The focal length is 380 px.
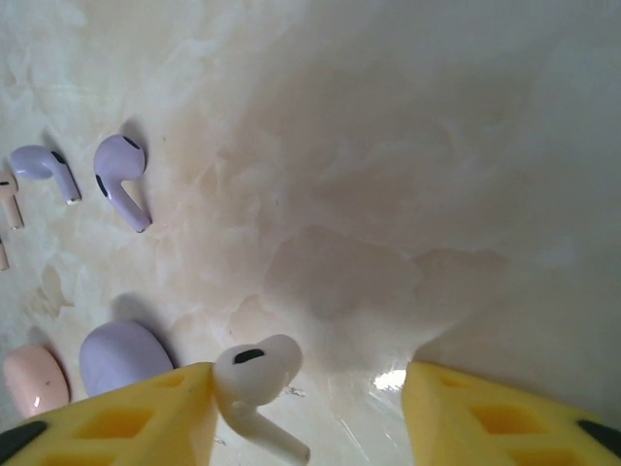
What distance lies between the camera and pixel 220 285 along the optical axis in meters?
0.125

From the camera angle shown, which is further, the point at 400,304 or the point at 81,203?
the point at 81,203

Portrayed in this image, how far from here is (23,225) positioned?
21.1cm

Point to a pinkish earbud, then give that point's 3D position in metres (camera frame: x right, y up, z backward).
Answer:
[10, 199], at (-0.163, 0.020, -0.205)

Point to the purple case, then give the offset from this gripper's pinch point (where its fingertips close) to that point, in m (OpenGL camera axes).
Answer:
(120, 357), offset (-0.071, -0.009, -0.047)

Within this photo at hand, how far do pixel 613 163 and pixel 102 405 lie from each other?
0.099 metres

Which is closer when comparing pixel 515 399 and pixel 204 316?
pixel 515 399

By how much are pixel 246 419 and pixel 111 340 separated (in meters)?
0.083

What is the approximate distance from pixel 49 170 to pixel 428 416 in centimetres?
17.6

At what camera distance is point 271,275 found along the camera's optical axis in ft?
0.365

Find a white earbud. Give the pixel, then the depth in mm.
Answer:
(254,374), 86 mm

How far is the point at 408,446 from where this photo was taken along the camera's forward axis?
0.098m

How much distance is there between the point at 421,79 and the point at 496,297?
0.046 meters

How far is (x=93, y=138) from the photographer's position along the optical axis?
0.148 m

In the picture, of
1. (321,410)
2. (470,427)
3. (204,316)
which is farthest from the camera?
(204,316)

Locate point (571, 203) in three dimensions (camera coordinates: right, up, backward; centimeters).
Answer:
(4.6, 0.6, -6.6)

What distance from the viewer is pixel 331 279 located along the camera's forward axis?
0.326 feet

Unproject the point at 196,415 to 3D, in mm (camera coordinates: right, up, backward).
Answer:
(-23, -36, -77)

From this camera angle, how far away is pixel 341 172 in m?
0.090

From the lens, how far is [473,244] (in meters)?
0.077
